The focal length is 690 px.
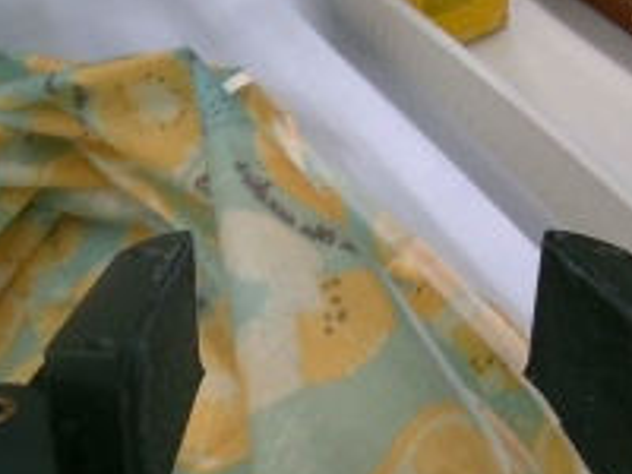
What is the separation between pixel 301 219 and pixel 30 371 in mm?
131

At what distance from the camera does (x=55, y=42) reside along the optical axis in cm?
34.0

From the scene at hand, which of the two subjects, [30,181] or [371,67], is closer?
[30,181]

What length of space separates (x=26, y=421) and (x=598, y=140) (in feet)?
0.75

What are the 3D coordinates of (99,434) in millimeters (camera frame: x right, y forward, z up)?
(-22, 71, -21)

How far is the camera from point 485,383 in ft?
0.58

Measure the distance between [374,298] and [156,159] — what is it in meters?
0.09

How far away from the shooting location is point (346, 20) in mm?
310

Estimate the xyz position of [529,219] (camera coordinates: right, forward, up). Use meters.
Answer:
(0.073, 0.234, 0.006)

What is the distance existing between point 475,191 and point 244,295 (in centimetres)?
13.2

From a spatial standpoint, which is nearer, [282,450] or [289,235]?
[282,450]

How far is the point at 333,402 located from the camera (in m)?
0.12

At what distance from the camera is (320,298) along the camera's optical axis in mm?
138

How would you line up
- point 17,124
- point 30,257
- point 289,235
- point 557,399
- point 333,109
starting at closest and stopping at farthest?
point 557,399 → point 289,235 → point 17,124 → point 30,257 → point 333,109

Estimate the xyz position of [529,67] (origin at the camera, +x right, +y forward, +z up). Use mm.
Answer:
(84, 271, 66)

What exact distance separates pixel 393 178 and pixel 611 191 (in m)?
0.08

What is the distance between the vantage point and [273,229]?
0.483 feet

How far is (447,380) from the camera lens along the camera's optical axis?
133mm

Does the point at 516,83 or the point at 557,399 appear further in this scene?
the point at 516,83

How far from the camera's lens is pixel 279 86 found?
11.53 inches

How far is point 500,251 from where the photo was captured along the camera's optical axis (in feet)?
0.75

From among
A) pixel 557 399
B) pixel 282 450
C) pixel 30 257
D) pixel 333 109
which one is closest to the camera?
pixel 557 399

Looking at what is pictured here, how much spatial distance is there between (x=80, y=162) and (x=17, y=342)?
0.07m
